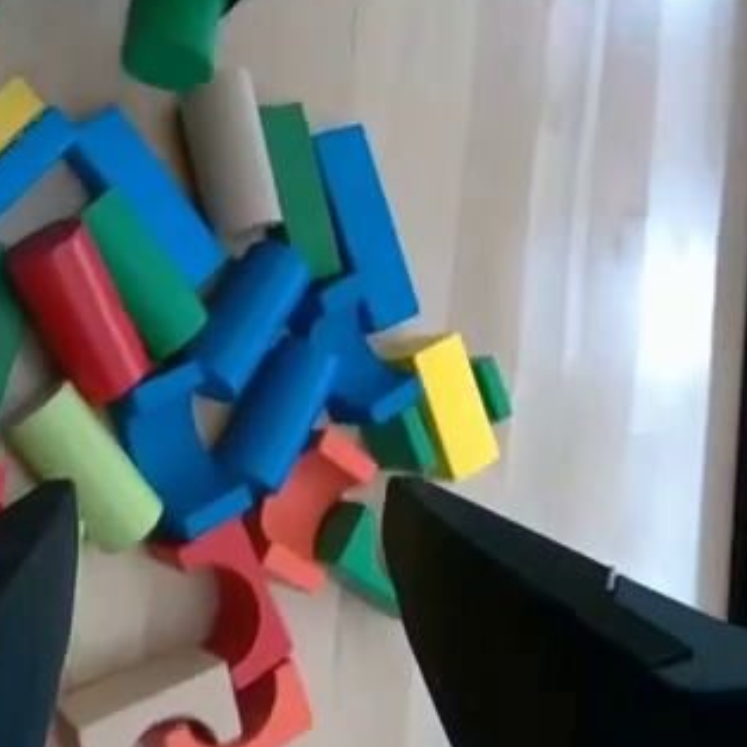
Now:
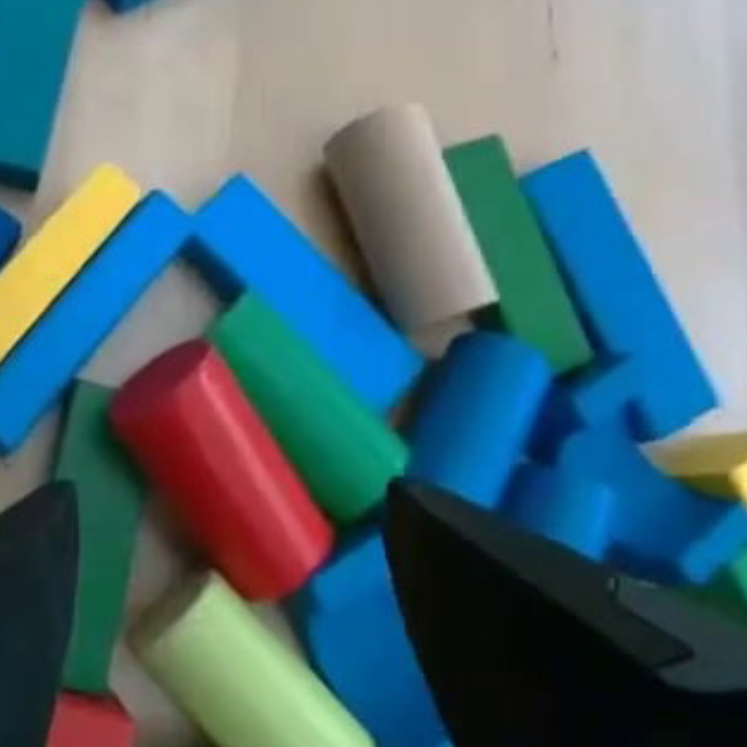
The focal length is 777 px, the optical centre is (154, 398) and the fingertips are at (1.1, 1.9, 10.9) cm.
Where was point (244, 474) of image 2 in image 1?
[98, 319]
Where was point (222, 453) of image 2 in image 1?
[84, 302]
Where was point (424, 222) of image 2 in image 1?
[240, 158]
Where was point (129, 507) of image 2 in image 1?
[14, 332]
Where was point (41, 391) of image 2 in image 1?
out of view
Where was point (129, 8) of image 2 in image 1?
out of view
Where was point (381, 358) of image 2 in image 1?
[199, 250]
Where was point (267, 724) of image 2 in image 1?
[91, 486]
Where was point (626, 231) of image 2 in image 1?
[379, 186]
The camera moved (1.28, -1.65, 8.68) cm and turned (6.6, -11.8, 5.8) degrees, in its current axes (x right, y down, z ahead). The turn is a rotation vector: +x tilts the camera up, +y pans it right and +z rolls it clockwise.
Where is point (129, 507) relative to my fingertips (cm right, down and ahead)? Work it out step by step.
Match in image 1: (14, 332)
Lens distortion: small
Corrected for the turn = (14, 332) rotated by (-6.6, 11.8, -5.8) degrees = (174, 428)
Disparity in y = 428 - 507 = -79 px
Pixels from centre = 428 - 398 = 30 px
Depth = (focal length · move down - pixels from centre · move ahead) / disparity = (777 · (-1.65) - 30 · 8.68) / (-79) = (-1282.05 - 260.4) / (-79) = -1542.45 / (-79) = 19.5 cm
Right of the camera = (x - centre x) · depth / focal length = (129 - 154) · 19.5 / 777 = -0.6 cm
Down from the camera = (y - centre y) · depth / focal length = (507 - 398) · 19.5 / 777 = 2.7 cm
From the fingertips = (right, down, depth) - fingertips = (-0.6, 2.7, 19.5) - (1.1, 1.9, 10.9) = (-1.7, 0.8, 8.6) cm
Between the fingers? no
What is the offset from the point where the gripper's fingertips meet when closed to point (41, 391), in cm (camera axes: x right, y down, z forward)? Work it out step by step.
Match in image 1: out of view, so can't triangulate
Estimated depth ≈ 18.5 cm
Right of the camera = (x - centre x) · depth / focal length = (41 - 154) · 18.5 / 777 = -2.7 cm
Down from the camera = (y - centre y) · depth / focal length = (391 - 398) · 18.5 / 777 = -0.2 cm
From the fingertips = (right, down, depth) - fingertips = (-2.7, -0.2, 18.5) - (1.1, 1.9, 10.9) = (-3.8, -2.1, 7.6) cm
Between the fingers? no
